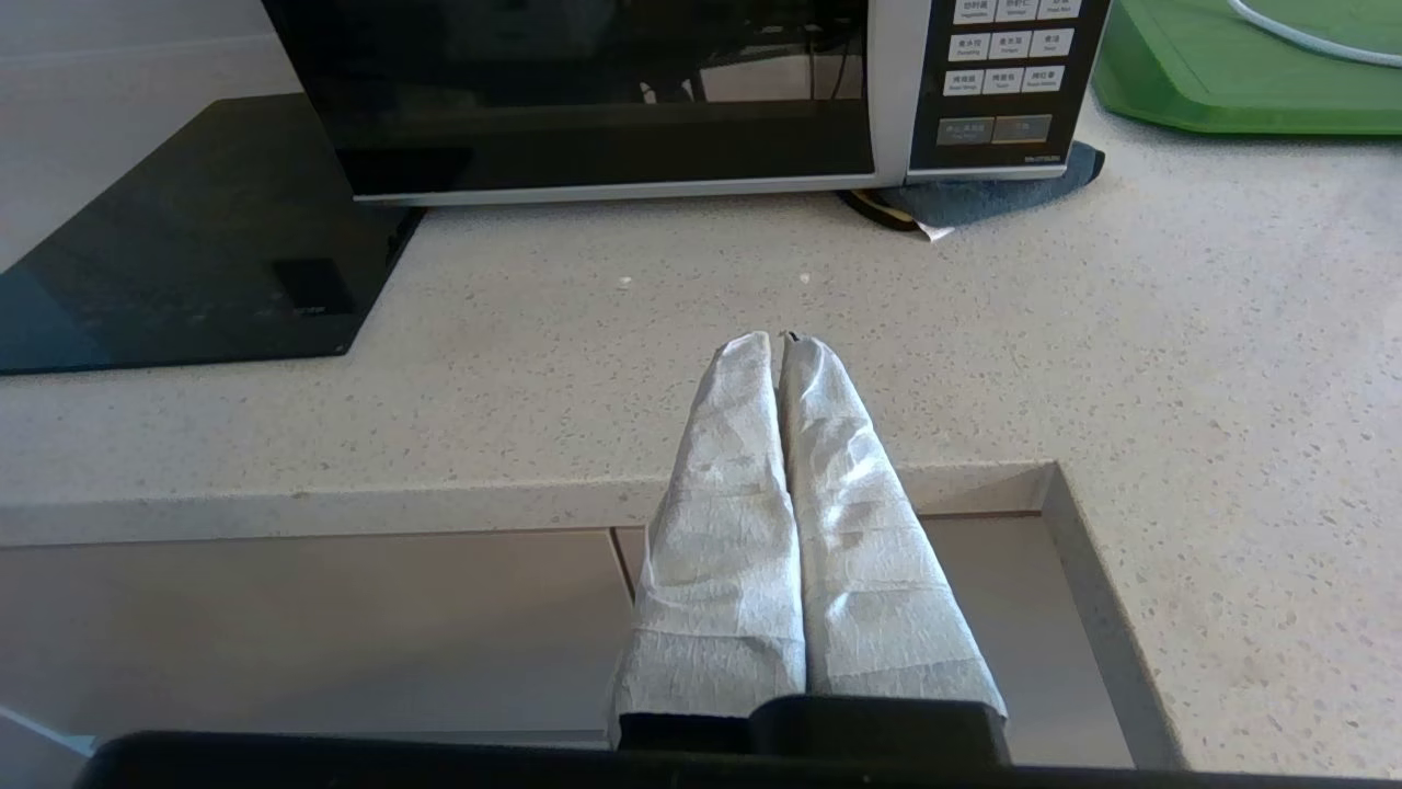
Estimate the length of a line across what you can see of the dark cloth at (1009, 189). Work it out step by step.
Real span ≈ 16.4 cm
Edges: (868, 219), (1101, 170)
Apparent span = √((1101 − 868)² + (219 − 170)²) = 238 px
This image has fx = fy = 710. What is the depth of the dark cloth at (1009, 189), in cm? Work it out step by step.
Distance from the camera = focal length × real span / apparent span = 710 × 16.4 / 238 = 48.9 cm
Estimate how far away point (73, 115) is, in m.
0.670
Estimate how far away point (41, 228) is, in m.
0.522
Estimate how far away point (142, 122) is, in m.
0.638
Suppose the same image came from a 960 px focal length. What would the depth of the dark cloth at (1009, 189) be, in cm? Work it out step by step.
Distance from the camera = focal length × real span / apparent span = 960 × 16.4 / 238 = 66.2 cm
